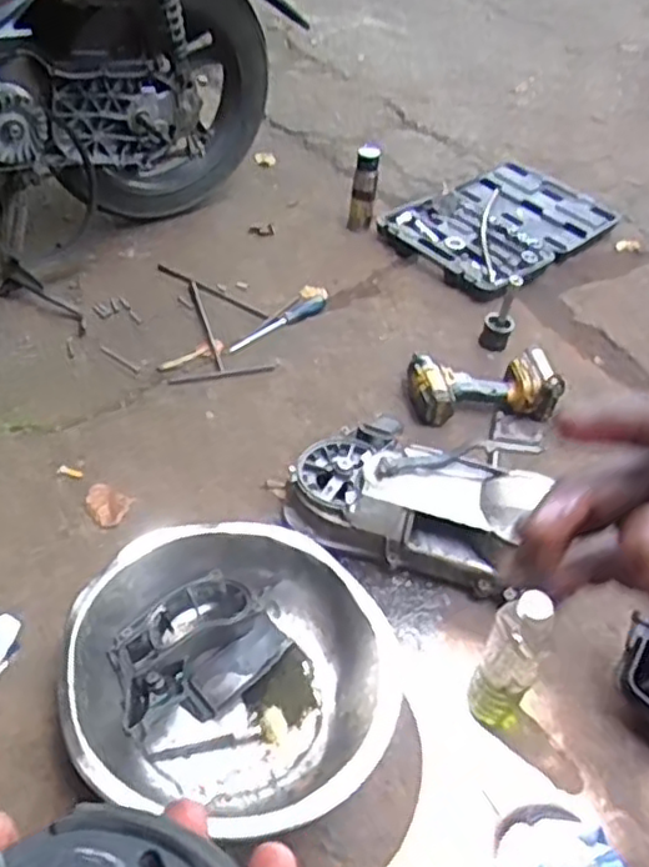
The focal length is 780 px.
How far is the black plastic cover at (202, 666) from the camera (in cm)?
91.1
